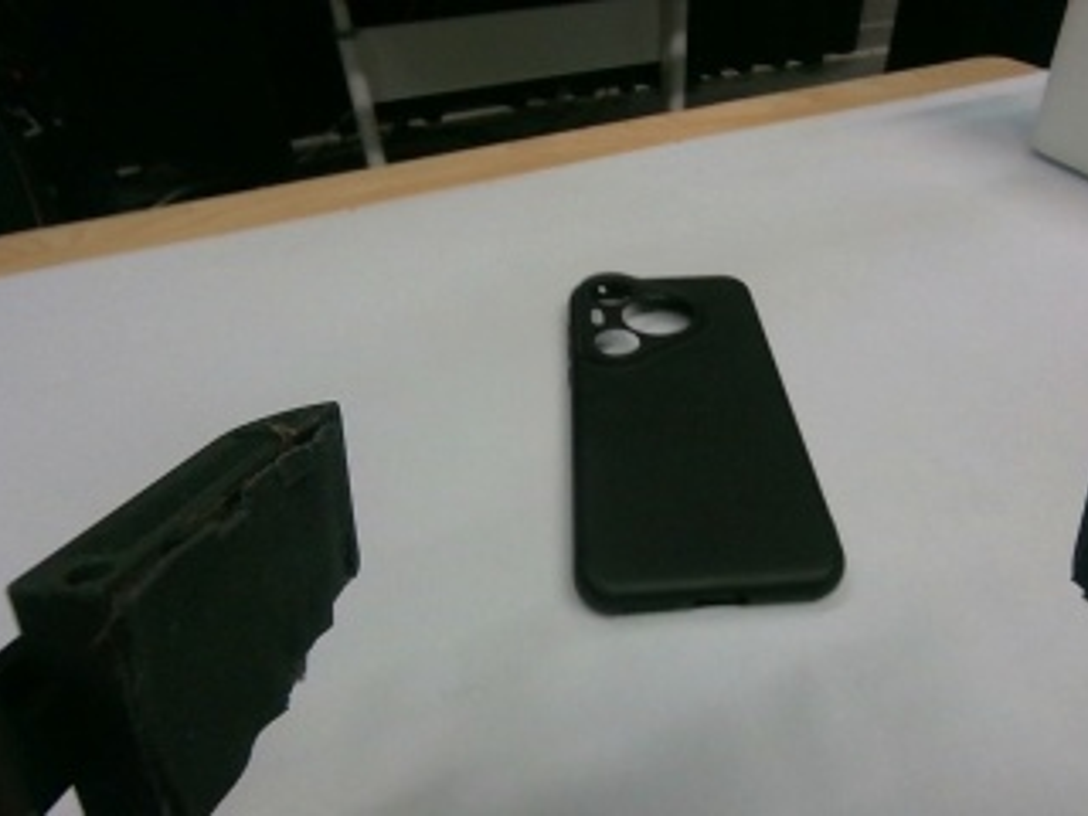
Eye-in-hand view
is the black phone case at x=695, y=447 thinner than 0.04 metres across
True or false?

False

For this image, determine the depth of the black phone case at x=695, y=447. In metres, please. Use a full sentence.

The distance between the lens and the black phone case at x=695, y=447 is 0.244 metres.

